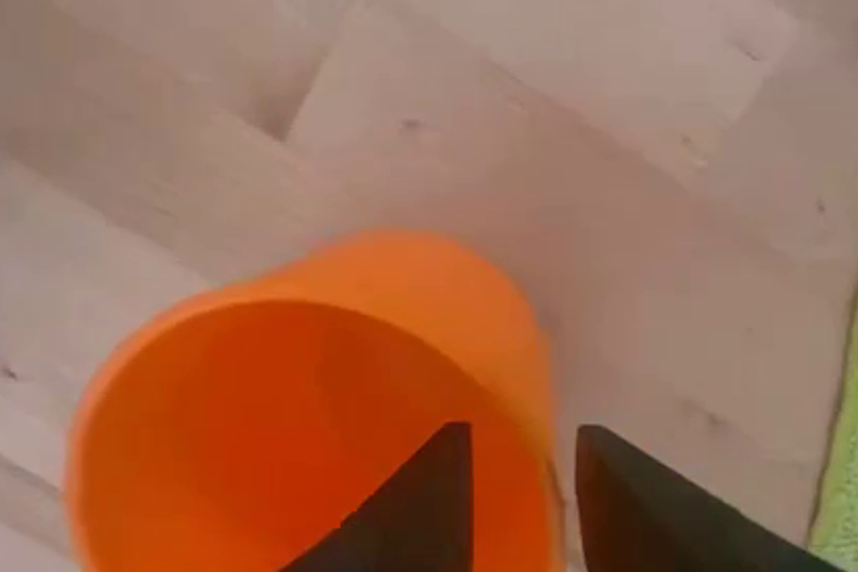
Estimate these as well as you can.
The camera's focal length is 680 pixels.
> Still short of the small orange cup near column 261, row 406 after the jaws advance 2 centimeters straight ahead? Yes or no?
yes
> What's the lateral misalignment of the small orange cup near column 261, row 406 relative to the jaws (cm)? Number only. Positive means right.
-6.2
